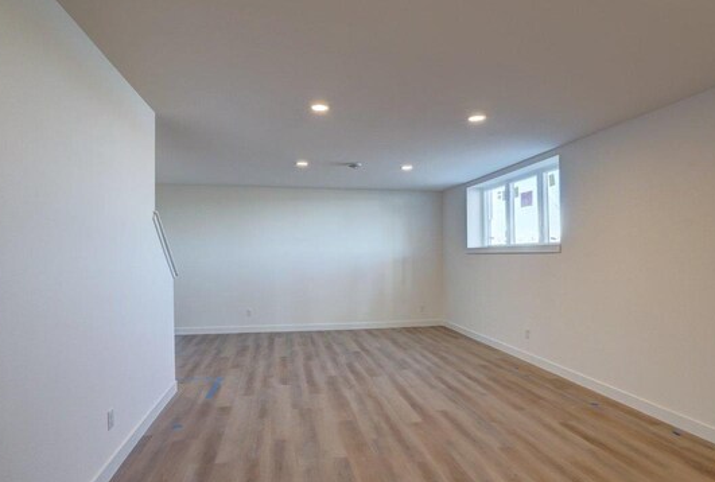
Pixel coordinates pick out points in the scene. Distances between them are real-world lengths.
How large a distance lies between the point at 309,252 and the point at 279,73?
427 centimetres

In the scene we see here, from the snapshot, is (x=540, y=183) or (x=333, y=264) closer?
(x=540, y=183)

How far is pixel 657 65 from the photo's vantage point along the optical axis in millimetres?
2363

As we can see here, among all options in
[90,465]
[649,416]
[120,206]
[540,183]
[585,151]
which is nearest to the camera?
[90,465]

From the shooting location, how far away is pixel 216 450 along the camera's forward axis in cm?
244

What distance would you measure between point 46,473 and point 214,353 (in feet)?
11.5

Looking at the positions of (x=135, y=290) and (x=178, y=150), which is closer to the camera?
(x=135, y=290)

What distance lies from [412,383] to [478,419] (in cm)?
94

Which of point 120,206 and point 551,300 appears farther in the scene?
point 551,300

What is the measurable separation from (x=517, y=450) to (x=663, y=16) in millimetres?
2476

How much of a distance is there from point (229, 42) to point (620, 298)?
3.51m

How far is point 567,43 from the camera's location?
2.13m

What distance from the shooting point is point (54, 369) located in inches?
62.5

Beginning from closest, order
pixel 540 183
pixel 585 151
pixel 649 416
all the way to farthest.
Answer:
pixel 649 416 < pixel 585 151 < pixel 540 183

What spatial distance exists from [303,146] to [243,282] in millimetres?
3108

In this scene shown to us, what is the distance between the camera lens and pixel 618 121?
3.37 meters

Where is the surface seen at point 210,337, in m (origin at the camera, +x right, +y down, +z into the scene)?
(-2.28, 1.50, 5.89)

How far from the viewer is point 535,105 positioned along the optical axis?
297 centimetres

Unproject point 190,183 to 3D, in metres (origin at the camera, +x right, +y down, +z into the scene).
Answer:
(-2.62, -0.89, 6.04)

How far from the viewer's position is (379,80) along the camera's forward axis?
98.8 inches

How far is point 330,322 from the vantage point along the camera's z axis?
21.4 ft

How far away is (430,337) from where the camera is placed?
5.90m

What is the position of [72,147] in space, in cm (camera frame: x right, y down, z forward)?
(-136, -44, 183)
